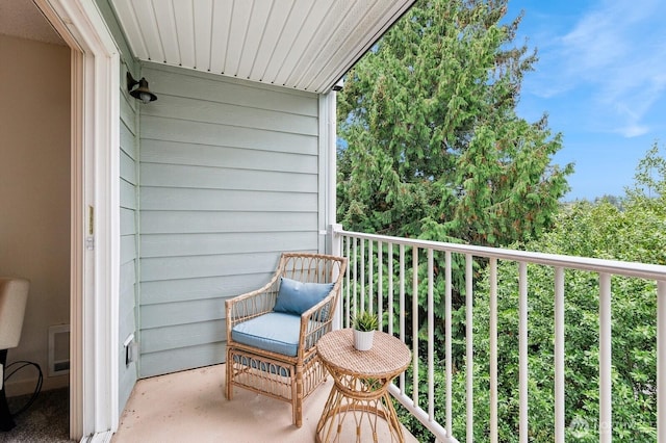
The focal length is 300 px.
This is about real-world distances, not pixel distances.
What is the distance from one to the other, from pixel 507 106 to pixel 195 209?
20.5 feet

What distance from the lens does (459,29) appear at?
600 centimetres

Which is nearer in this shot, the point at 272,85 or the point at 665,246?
the point at 272,85

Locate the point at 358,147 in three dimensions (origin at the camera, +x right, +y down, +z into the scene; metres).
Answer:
(0.49, -1.43, 5.74)

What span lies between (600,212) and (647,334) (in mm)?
3141

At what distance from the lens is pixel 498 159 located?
5.56m

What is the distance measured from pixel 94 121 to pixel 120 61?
448 mm

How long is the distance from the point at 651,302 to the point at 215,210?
465 cm

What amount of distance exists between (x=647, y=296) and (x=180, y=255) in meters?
4.94

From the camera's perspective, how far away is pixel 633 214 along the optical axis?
201 inches

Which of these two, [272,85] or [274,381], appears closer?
[274,381]

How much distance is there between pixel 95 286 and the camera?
61.6 inches

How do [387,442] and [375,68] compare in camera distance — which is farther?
[375,68]

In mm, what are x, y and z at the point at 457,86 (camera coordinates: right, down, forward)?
(2350, -2547, 5652)

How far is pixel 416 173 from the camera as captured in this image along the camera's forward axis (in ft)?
19.6

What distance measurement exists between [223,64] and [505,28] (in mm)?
6454

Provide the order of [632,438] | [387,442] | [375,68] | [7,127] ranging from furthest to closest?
1. [375,68]
2. [632,438]
3. [7,127]
4. [387,442]

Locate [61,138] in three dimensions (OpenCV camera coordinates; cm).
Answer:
(-185, -57, 204)

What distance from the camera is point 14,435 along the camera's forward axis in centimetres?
157

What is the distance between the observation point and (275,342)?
1774 mm

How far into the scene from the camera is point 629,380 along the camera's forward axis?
333 centimetres

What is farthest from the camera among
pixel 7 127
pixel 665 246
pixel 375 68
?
pixel 375 68

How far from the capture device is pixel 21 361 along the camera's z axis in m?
1.94
